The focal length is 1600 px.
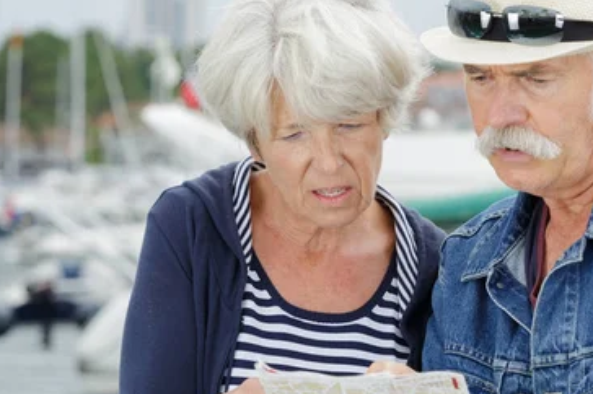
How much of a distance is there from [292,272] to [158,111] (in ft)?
56.8

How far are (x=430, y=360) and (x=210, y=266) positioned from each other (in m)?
0.45

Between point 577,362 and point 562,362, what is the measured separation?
3 centimetres

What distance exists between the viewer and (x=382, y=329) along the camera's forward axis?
2989 mm

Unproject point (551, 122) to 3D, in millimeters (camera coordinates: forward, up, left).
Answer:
(2451, 114, -392)

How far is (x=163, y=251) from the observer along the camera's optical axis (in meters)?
2.97

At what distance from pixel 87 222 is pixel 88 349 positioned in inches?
270

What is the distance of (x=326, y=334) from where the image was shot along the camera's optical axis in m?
2.98

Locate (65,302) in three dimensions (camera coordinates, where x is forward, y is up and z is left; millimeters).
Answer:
(25491, -1666, 3647)

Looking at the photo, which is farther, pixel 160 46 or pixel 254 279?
pixel 160 46

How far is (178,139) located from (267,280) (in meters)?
16.6

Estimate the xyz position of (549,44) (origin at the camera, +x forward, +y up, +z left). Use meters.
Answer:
(2.43, 0.23, -0.39)

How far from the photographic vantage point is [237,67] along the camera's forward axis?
289 cm

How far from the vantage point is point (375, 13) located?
114 inches

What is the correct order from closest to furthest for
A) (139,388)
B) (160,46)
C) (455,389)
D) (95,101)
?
(455,389)
(139,388)
(160,46)
(95,101)

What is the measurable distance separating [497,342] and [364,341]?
376 millimetres

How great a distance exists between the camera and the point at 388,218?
10.6ft

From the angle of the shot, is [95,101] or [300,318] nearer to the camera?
[300,318]

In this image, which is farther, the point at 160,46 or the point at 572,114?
the point at 160,46

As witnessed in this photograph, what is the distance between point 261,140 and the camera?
2.94m

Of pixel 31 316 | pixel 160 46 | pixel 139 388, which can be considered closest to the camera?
pixel 139 388

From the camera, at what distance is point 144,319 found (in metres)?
2.93

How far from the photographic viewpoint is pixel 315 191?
293cm
